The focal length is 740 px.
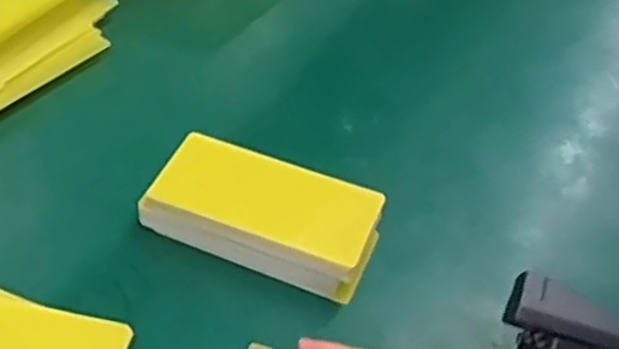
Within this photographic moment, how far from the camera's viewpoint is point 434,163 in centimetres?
55.3

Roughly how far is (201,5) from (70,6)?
0.13 meters

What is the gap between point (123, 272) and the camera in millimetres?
465

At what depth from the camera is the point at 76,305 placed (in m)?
0.44

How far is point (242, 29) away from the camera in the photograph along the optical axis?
683mm

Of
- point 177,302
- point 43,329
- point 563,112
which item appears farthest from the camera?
point 563,112

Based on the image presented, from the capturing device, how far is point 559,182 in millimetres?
555

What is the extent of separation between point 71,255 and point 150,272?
54 millimetres

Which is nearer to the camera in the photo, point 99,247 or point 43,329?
point 43,329

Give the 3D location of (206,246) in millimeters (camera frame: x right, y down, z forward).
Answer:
(-68, 47, 477)

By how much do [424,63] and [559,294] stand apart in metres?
0.31

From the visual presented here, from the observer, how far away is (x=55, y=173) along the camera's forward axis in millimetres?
529

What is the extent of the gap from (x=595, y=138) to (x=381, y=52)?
0.637 feet

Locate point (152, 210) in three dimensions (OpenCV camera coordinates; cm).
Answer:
(-10.3, 2.3, 47.3)

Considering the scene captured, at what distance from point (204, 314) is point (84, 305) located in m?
0.07

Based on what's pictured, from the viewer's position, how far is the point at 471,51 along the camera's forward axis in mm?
672

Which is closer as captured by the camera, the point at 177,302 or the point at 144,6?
the point at 177,302

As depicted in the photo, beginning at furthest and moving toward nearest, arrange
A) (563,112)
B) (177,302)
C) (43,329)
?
1. (563,112)
2. (177,302)
3. (43,329)

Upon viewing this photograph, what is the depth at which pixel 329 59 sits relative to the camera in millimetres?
660

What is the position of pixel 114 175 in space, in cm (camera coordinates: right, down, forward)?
(-14.5, 0.1, 54.0)

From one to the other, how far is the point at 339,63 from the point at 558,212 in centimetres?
23.1

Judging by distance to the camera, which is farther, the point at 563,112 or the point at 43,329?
the point at 563,112

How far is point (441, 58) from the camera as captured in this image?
66.1 centimetres
